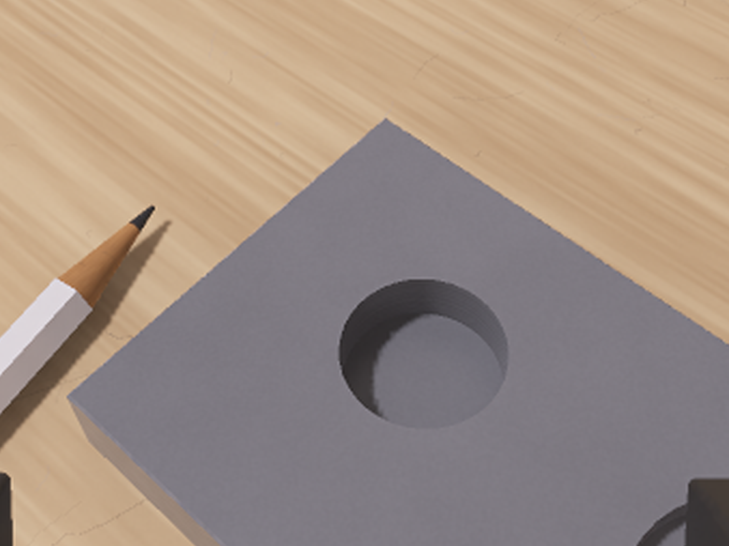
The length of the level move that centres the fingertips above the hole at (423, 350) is 5 centimetres.
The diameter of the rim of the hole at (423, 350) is 3 centimetres.
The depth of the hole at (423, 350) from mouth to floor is 1 centimetre.
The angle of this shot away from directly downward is 33 deg.
